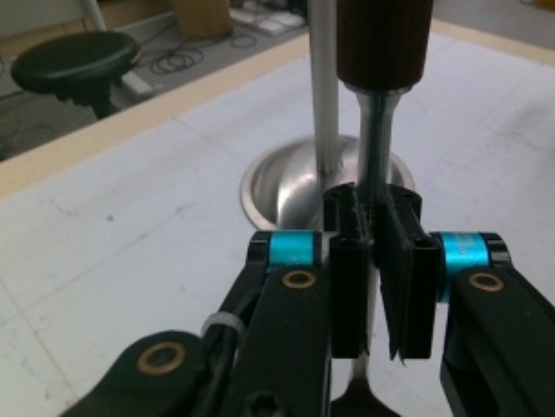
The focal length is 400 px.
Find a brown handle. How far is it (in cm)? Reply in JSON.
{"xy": [384, 6], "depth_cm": 7.8}
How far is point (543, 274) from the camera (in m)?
0.28
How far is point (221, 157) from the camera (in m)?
0.37
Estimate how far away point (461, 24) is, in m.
2.32
